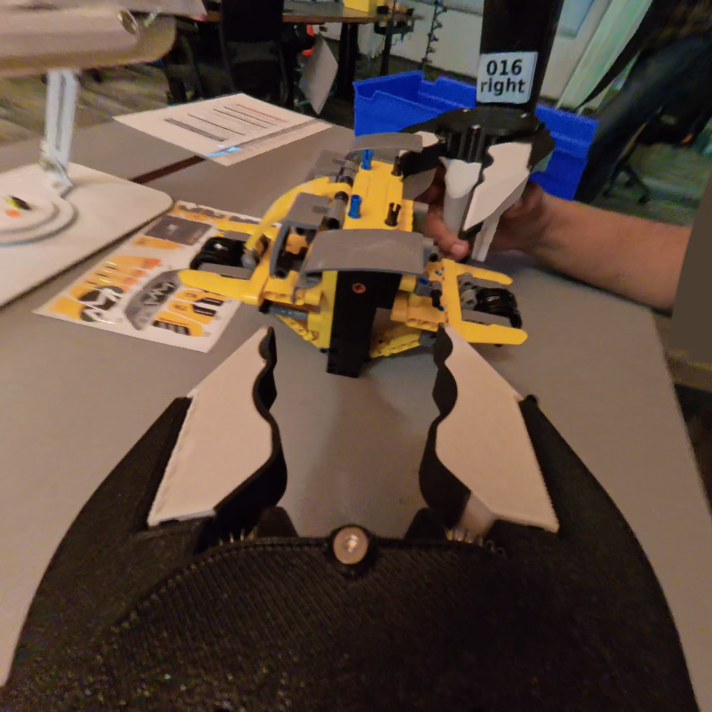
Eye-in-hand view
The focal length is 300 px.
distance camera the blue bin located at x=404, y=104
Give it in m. 0.346m
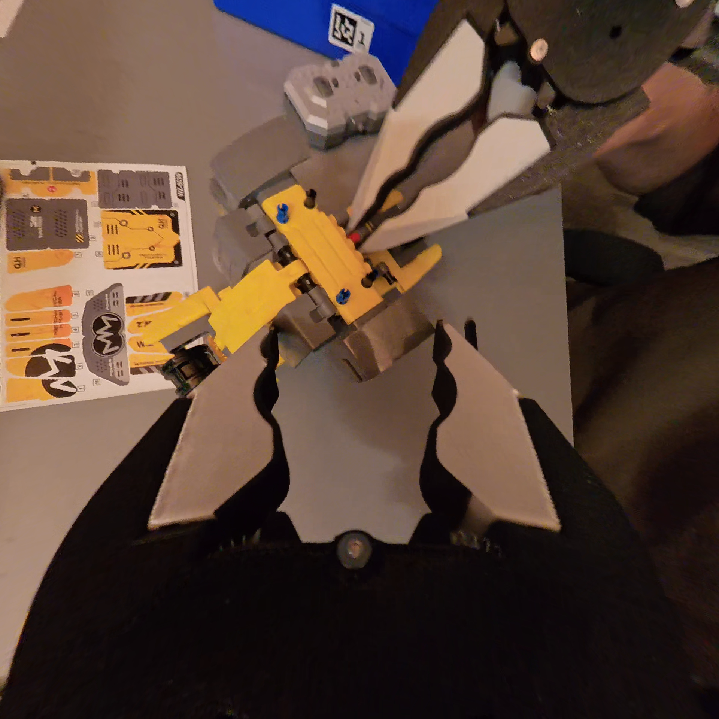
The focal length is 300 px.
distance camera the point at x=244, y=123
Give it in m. 0.283m
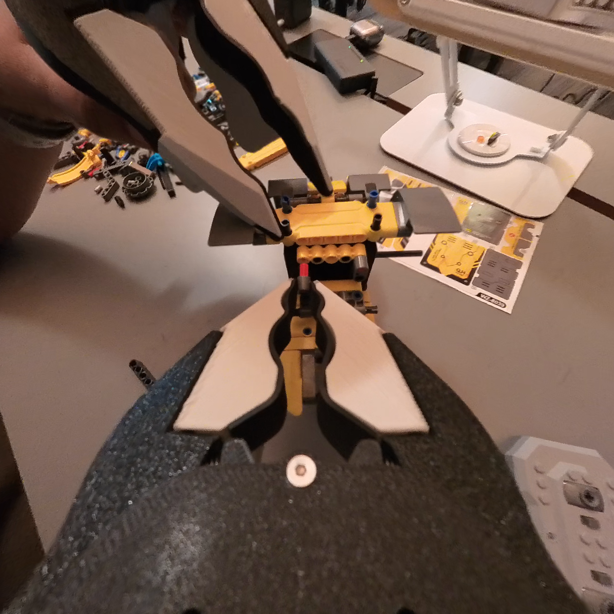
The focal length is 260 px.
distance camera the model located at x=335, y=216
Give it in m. 0.144m
